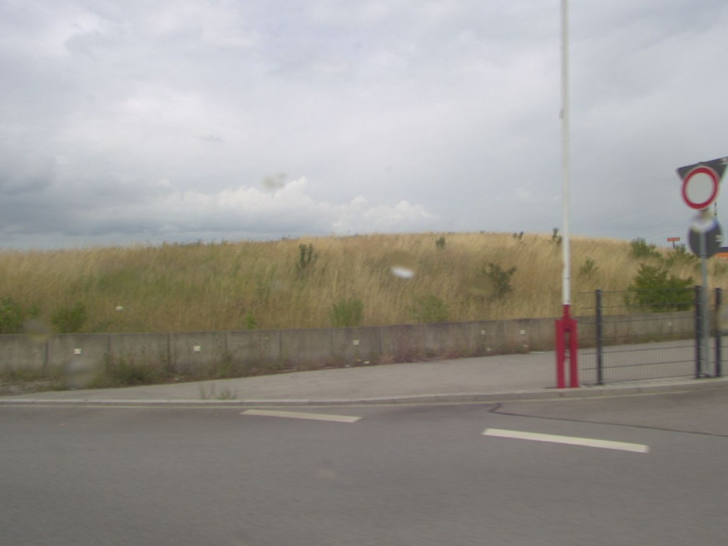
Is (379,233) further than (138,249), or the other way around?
(379,233)

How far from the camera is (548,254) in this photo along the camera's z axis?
24.3 m

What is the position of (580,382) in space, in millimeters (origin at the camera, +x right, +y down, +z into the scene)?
(3059, 1482, 7448)

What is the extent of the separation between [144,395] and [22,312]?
6.44m

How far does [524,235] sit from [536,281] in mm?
16376

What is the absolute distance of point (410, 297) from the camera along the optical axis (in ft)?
52.1

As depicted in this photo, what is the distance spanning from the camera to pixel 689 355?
34.7 feet

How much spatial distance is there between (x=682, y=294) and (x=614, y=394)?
1205cm

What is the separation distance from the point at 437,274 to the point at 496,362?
28.9 ft

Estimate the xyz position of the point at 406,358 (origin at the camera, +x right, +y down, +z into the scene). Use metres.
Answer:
(0.85, 1.66, 10.84)

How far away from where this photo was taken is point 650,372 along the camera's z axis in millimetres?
8545

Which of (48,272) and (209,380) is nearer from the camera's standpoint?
(209,380)

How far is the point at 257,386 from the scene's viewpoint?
8285 mm

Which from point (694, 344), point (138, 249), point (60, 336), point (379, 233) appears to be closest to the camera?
point (60, 336)

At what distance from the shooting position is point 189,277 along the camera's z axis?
50.2 ft

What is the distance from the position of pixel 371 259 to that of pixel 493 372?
12.2 m

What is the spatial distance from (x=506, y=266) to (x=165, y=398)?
47.1 ft

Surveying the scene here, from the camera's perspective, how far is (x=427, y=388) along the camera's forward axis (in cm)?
756

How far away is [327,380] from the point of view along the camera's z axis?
8.81 metres

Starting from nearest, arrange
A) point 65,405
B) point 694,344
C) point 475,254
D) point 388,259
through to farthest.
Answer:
1. point 65,405
2. point 694,344
3. point 388,259
4. point 475,254

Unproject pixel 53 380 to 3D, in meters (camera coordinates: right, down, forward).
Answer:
(-4.93, 1.66, 9.08)

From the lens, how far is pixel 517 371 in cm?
910

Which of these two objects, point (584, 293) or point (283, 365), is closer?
point (283, 365)
